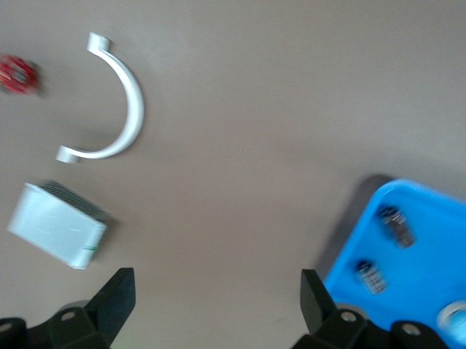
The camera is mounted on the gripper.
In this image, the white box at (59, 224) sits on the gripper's left.
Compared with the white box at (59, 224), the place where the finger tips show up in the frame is lower.
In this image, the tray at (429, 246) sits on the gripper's right.
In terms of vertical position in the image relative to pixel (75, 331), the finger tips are further up.
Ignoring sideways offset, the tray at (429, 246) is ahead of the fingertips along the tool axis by 28.0cm.
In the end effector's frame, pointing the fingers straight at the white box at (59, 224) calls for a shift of 27.2cm left and 3.8cm down.
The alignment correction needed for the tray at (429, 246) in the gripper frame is 32.3cm right and 7.4cm down.
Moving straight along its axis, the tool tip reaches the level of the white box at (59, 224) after 28.2cm.
